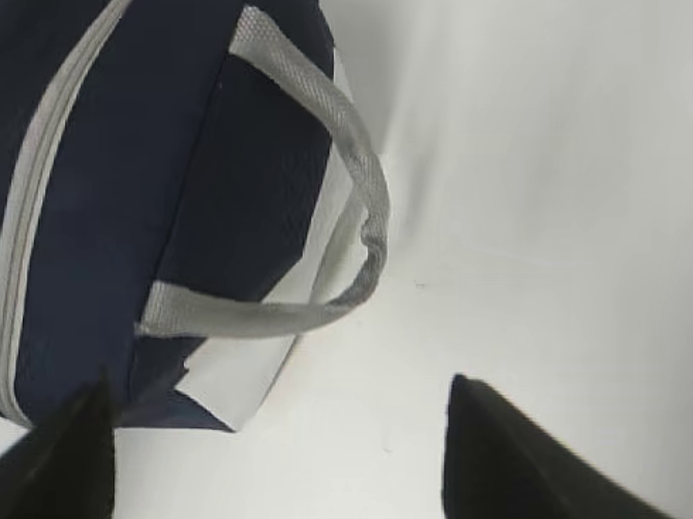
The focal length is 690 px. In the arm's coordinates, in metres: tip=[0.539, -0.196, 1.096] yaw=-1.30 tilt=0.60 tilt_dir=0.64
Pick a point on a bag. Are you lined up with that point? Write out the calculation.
Bag: at (126, 159)
Going straight down, the gripper lands at: (394, 391)
Gap right in the picture ≈ -0.080 m
Gap up in the picture ≈ 0.089 m
Picture right, in the arm's axes = (cos(yaw), sin(yaw)) = (cos(-1.30), sin(-1.30)) = (0.267, -0.964)
Picture up, in the arm's axes = (-sin(yaw), cos(yaw)) = (0.964, 0.267)
Move = gap right * picture right + gap up * picture up = -0.080 * (0.267, -0.964) + 0.089 * (0.964, 0.267) = (0.064, 0.101) m
New position = tip + move = (0.539, -0.196) + (0.064, 0.101) = (0.603, -0.095) m
Length of the move = sqrt(0.064^2 + 0.101^2) = 0.120 m
Lined up (within 0.02 m)? 0.120 >= 0.02, so no
